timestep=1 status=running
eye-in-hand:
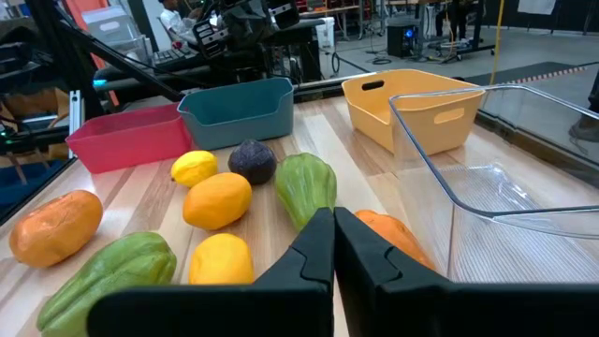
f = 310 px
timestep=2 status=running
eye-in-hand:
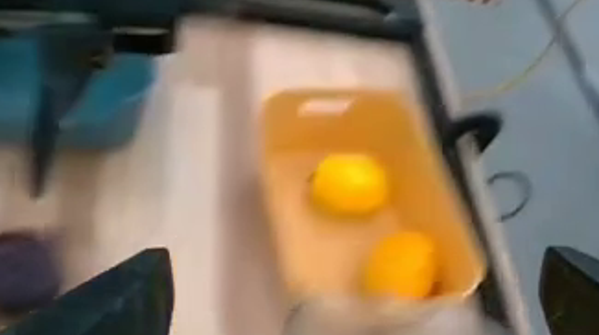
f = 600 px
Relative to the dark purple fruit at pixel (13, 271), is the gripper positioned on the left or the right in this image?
right

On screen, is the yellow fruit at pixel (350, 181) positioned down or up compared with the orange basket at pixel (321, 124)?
down

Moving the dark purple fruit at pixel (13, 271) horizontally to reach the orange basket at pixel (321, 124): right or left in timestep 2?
right

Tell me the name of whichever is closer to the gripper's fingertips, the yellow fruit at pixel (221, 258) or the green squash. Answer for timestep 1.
yellow fruit

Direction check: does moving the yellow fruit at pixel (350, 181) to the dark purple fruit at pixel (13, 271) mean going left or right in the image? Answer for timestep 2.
left

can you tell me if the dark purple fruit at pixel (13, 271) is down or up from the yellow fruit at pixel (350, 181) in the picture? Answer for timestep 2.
down

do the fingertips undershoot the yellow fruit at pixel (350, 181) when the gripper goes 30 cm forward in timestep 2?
Yes.

